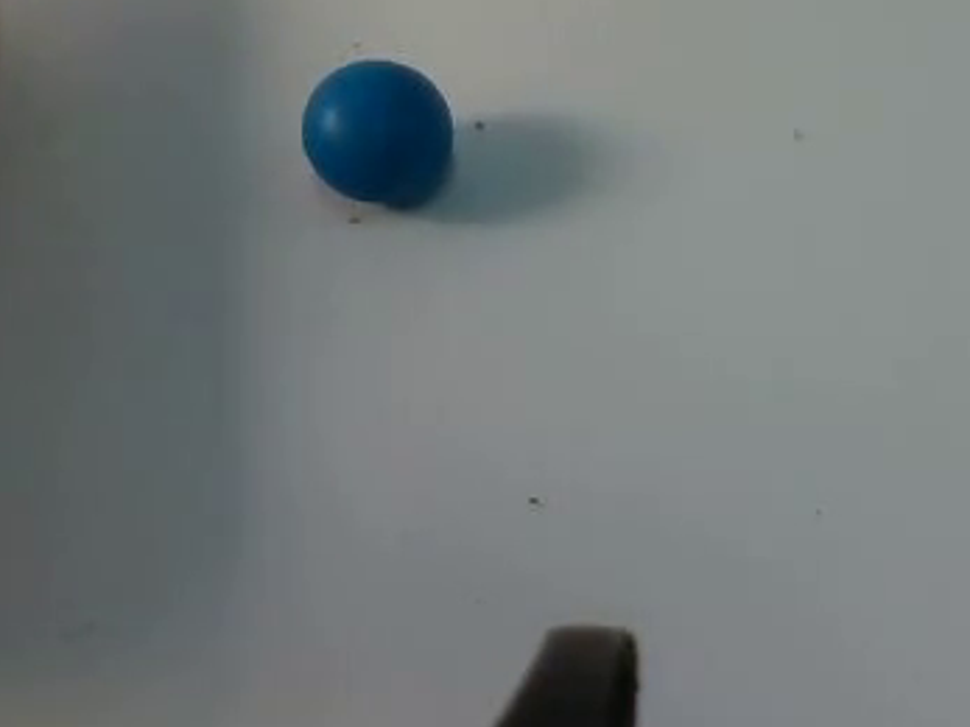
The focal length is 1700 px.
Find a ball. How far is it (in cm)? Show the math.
Pixel: (378, 132)
Edge pixels: (306, 117), (451, 146)
Apparent size = √((451 - 306)² + (146 - 117)²) = 148 px
Real size ≈ 4.2 cm
Depth = focal length × real size / apparent size = 1700 × 4.2 / 148 = 48.2 cm
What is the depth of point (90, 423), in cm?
47.7
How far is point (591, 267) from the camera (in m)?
0.49
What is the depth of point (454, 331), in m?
0.48
